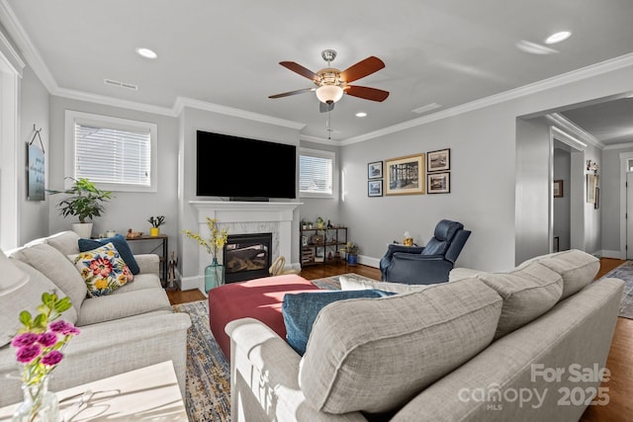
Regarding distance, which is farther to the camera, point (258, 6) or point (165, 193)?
point (165, 193)

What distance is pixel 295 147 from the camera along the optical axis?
4898 mm

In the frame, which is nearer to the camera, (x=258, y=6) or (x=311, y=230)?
(x=258, y=6)

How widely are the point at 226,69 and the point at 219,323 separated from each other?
249cm

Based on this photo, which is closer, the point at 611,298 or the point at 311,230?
the point at 611,298

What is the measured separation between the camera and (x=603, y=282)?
61.1 inches

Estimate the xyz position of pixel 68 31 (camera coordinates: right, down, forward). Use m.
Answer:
(-2.05, -1.49, 2.43)

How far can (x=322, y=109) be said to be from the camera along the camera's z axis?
129 inches

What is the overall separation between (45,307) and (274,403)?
0.69 meters

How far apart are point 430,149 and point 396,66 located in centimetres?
192

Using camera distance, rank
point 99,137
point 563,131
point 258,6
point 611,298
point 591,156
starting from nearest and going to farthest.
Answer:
point 611,298 < point 258,6 < point 99,137 < point 563,131 < point 591,156

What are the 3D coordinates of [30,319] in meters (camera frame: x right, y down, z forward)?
(-0.70, 0.27, 0.72)

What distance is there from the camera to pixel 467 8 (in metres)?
2.12

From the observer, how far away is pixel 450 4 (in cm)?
208

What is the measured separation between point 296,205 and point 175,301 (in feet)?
7.37

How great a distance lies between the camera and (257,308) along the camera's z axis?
1955mm

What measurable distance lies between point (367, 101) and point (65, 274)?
358 cm

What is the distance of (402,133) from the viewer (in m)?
5.02

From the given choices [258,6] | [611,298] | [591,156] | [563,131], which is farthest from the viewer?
[591,156]

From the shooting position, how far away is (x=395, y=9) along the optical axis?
213 cm

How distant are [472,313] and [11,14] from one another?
3504 millimetres

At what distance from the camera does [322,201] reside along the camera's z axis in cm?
607

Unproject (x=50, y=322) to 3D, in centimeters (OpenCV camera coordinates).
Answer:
(-78, 33, 86)
